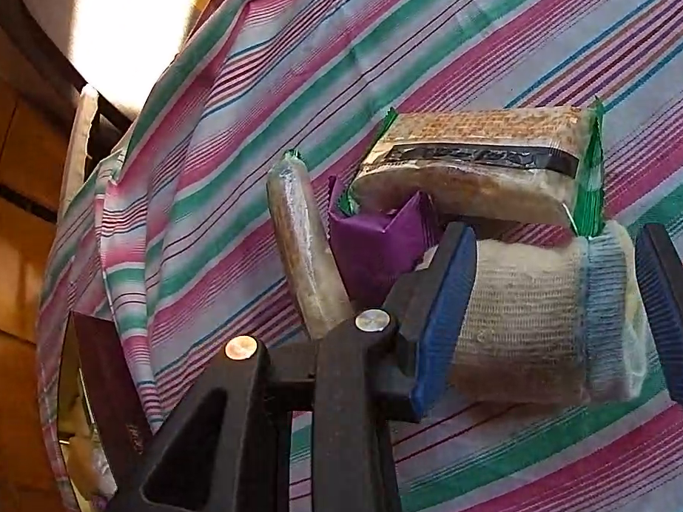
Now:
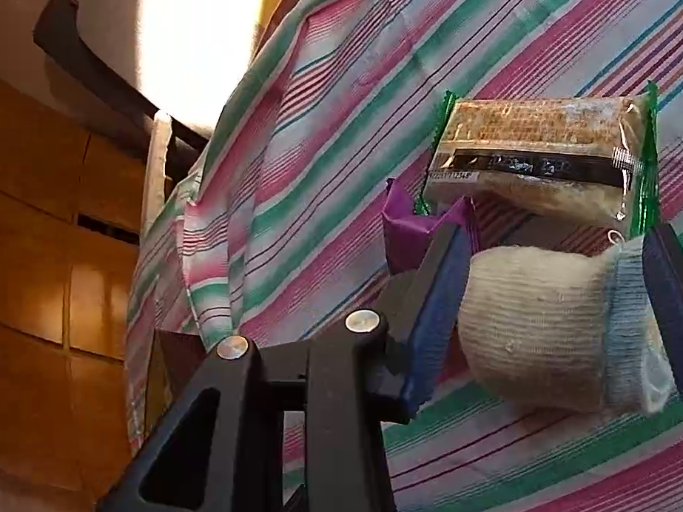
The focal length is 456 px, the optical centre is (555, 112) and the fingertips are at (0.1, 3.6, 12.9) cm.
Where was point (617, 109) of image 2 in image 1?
[563, 117]
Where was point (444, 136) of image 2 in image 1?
[386, 136]
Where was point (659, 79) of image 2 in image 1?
[592, 94]
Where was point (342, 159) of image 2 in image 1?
[269, 148]
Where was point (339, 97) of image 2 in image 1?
[271, 86]
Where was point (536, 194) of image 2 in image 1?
[474, 195]
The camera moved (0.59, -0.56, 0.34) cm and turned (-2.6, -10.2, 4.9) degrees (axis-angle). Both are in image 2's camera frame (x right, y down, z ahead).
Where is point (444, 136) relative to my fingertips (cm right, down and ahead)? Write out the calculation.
Match in image 1: (386, 136)
Lens distortion: too large to triangulate
Depth: about 19.9 cm
Right of the camera = (x - centre x) * depth / focal length = (444 - 555) * 19.9 / 456 = -4.8 cm
Down from the camera = (y - centre y) * depth / focal length = (136 - 112) * 19.9 / 456 = 1.0 cm
From the fingertips = (right, down, depth) - fingertips = (-4.8, 1.0, 19.9) - (0.1, 3.6, 12.9) = (-4.9, -2.6, 7.0) cm
Between the fingers? no
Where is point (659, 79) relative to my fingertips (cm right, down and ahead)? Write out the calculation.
Match in image 1: (592, 94)
Lens distortion: too large to triangulate
Depth: about 18.3 cm
Right of the camera = (x - centre x) * depth / focal length = (659 - 555) * 18.3 / 456 = 4.2 cm
Down from the camera = (y - centre y) * depth / focal length = (79 - 112) * 18.3 / 456 = -1.3 cm
From the fingertips = (right, down, depth) - fingertips = (4.2, -1.3, 18.3) - (0.1, 3.6, 12.9) = (4.1, -4.9, 5.4) cm
Between the fingers? no
